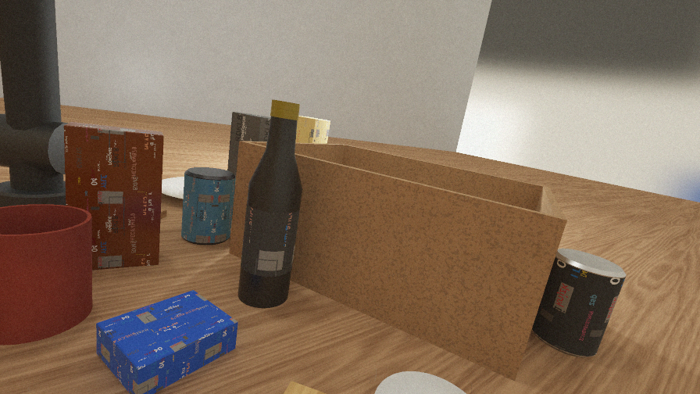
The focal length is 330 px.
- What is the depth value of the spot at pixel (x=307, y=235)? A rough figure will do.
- Estimated at 433 mm.
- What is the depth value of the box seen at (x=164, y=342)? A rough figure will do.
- Estimated at 266 mm.
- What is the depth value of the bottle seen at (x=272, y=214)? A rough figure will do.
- Estimated at 358 mm.
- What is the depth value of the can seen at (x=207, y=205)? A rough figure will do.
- Estimated at 501 mm.
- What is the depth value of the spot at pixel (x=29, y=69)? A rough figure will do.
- Estimated at 482 mm.
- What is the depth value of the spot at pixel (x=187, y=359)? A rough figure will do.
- Estimated at 271 mm.
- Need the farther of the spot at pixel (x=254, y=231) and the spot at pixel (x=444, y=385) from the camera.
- The spot at pixel (x=254, y=231) is further.
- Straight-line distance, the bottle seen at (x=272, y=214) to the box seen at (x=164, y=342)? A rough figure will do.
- About 148 mm apart.
